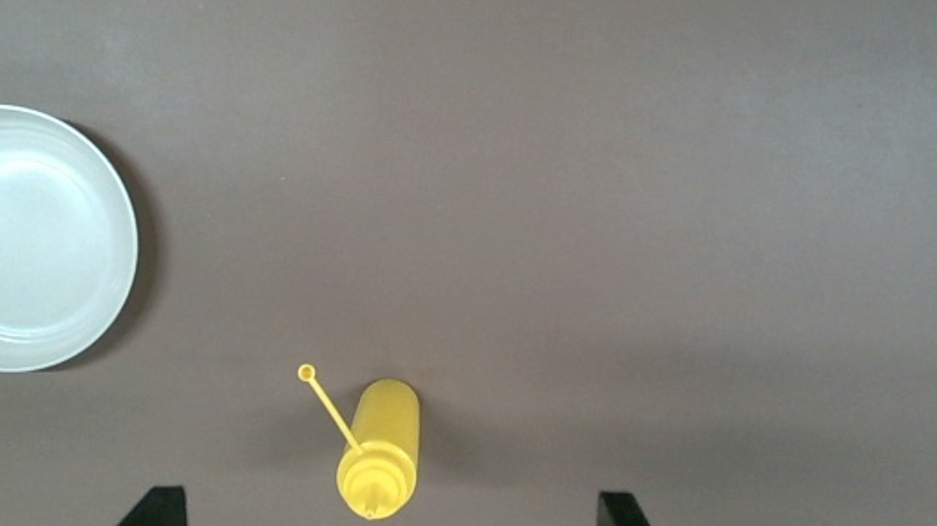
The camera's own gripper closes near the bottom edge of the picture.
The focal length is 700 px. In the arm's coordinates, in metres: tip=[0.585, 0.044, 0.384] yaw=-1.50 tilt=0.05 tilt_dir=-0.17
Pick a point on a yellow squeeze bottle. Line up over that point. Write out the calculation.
Yellow squeeze bottle: pixel (380, 456)
Going straight down, the gripper lands at: (419, 296)
Offset right in the picture ~ -0.022 m
Offset up in the picture ~ -0.076 m
Picture right, in the arm's axes = (cos(yaw), sin(yaw)) = (cos(-1.50), sin(-1.50)) = (0.071, -0.997)
Picture up, in the arm's axes = (-sin(yaw), cos(yaw)) = (0.997, 0.071)
Move = offset right * picture right + offset up * picture up = -0.022 * (0.071, -0.997) + (-0.076) * (0.997, 0.071) = (-0.077, 0.017) m
Target = tip + move = (0.585, 0.044) + (-0.077, 0.017) = (0.508, 0.061) m
Distance to move = sqrt((-0.077)**2 + 0.017**2) = 0.079 m
Lined up to begin with (within 0.02 m)? 0.079 >= 0.02, so no
